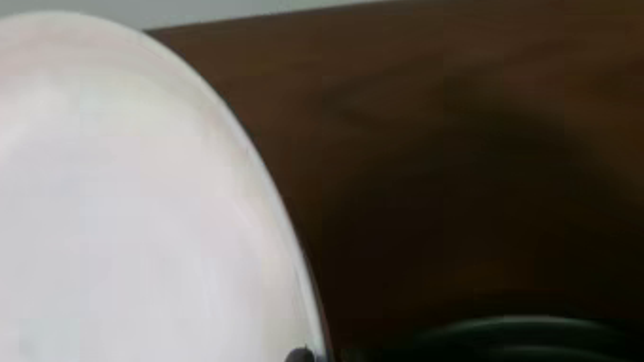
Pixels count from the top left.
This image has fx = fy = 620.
[request] Please tell me the depth of the spot at <447, 230> as seen from the camera. In cm, please. Format: JSON
[reply] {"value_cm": 38.6}
[request] What's the spatial distance between the spot at <427, 18> and the spot at <447, 230>? In cm, please. Format: JSON
[reply] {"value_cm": 18.9}
[request] The spot at <408, 118> further away than the spot at <519, 285>? Format: JSON
[reply] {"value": true}
[request] Which of the spot at <427, 18> or the spot at <637, 146> is the shorter distance from the camera? Format: JSON
[reply] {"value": "spot at <637, 146>"}
[request] i need the depth for the spot at <567, 31>
In cm, please. Format: JSON
[reply] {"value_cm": 43.7}
